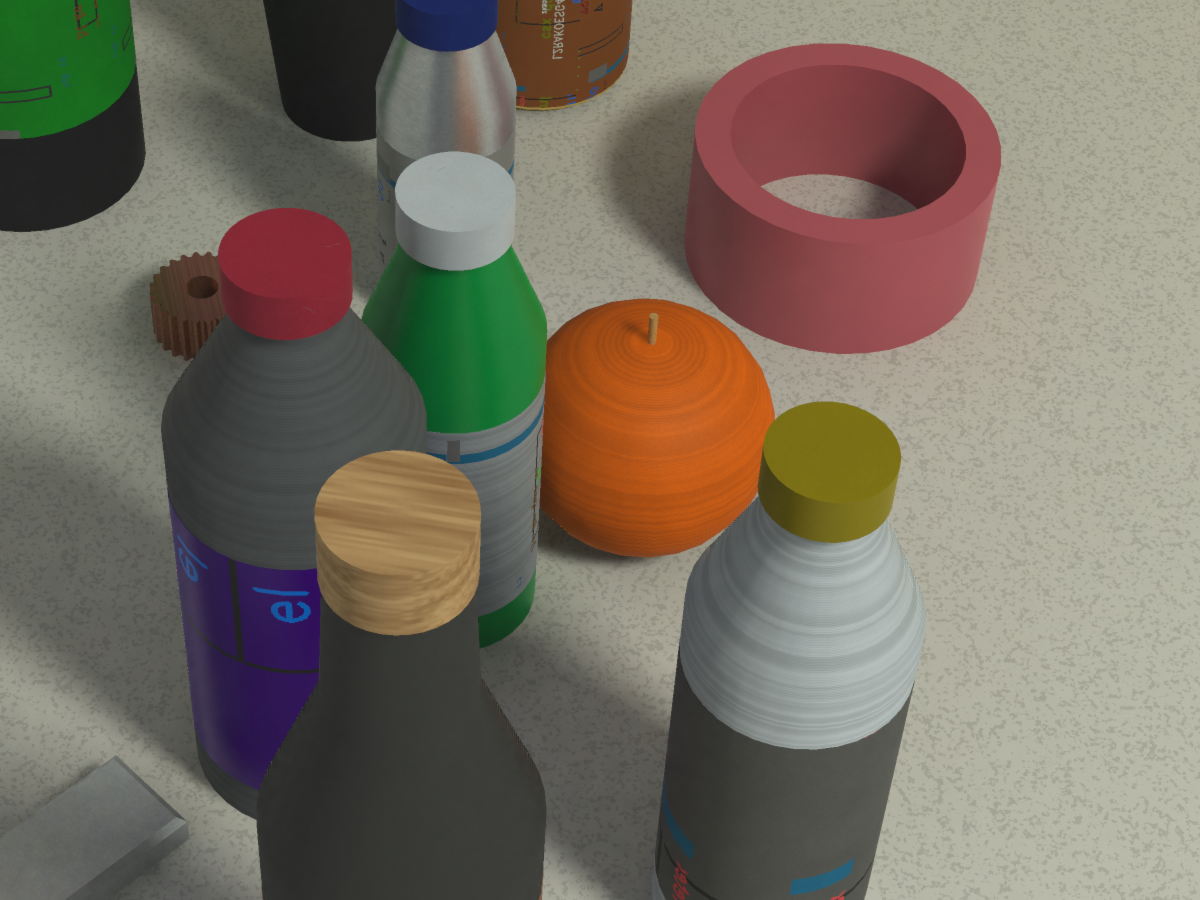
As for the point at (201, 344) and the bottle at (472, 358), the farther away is the point at (201, 344).
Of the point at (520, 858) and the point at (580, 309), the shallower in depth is the point at (520, 858).
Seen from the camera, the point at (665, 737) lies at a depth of 71.6 centimetres.
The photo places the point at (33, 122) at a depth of 81.0 centimetres.
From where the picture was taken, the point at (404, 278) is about 64.6 centimetres away.
